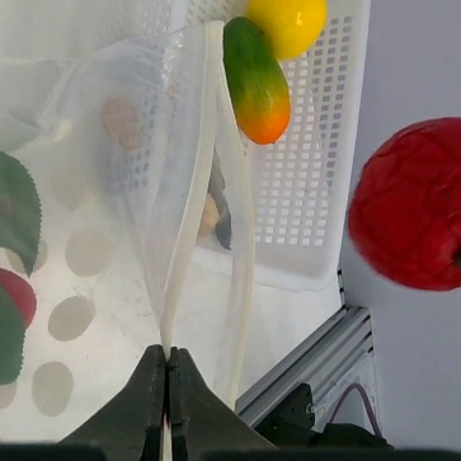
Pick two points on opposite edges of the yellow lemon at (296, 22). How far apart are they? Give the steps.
Real span ≈ 6.8 cm
Edge pixels: (257, 22), (324, 22)
Span in the image = 324 − 257 = 67 px
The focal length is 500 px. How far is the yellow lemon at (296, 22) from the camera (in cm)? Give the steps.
Distance from the camera = focal length × real span / span in the image = 500 × 6.8 / 67 = 50.7 cm
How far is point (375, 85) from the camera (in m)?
0.658
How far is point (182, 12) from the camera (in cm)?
33.2
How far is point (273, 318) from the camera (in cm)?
62.1
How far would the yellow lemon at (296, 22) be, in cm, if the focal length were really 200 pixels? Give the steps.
Distance from the camera = focal length × real span / span in the image = 200 × 6.8 / 67 = 20.3 cm
